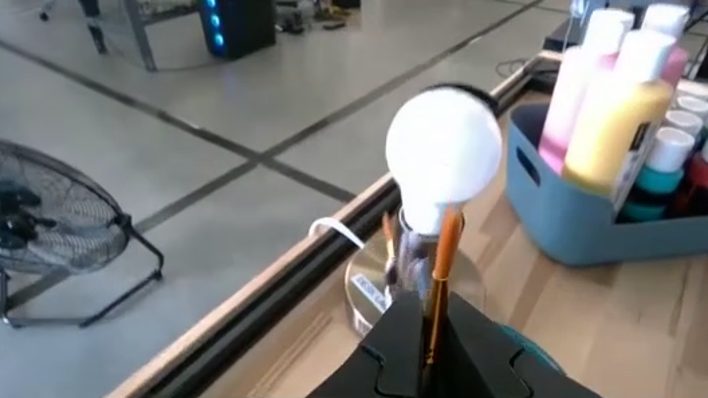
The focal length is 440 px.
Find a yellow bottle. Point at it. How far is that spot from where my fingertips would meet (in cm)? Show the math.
Where the fingertips would meet: at (428, 320), depth ≈ 11.0 cm
Yellow bottle: at (629, 95), depth ≈ 26.4 cm
Ahead = object depth - fingertip depth = 26.4 - 11.0 = 15.4 cm
Right of the fingertips ≈ 13.7 cm
Down from the fingertips ≈ -11.0 cm
Straight-line distance = √(ahead² + right² + down²) = √(15.4² + 13.7² + (-11.0)²) = 23.4 cm
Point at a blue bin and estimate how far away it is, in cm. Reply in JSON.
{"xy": [563, 213], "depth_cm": 31.0}
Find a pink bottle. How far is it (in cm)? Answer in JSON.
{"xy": [590, 58], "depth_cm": 28.7}
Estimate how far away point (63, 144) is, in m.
2.16
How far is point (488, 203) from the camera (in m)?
0.41
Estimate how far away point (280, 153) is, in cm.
213.8
